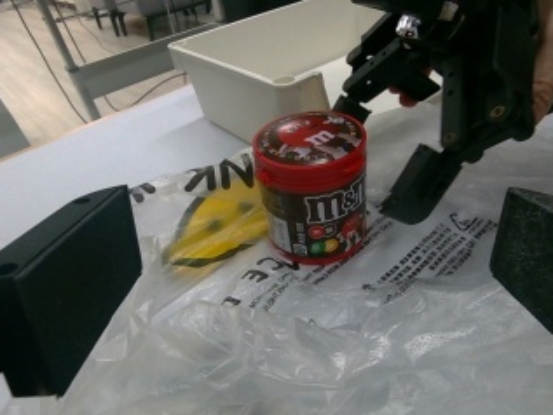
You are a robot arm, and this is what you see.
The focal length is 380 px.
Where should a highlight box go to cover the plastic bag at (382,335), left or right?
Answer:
right
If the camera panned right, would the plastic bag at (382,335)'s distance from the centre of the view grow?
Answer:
no
